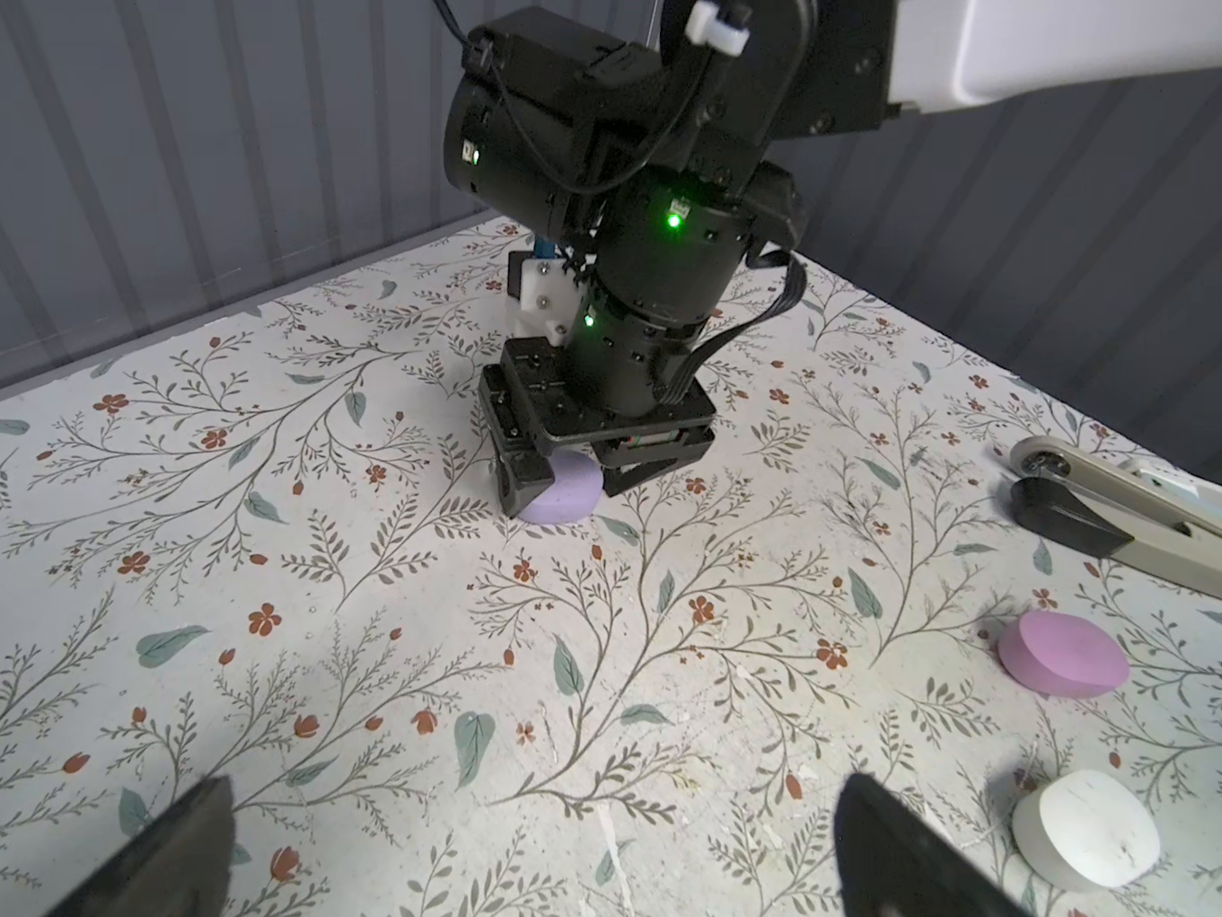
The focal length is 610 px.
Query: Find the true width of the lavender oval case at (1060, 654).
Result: 46 millimetres.
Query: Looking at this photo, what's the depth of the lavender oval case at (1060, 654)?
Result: 335 millimetres.
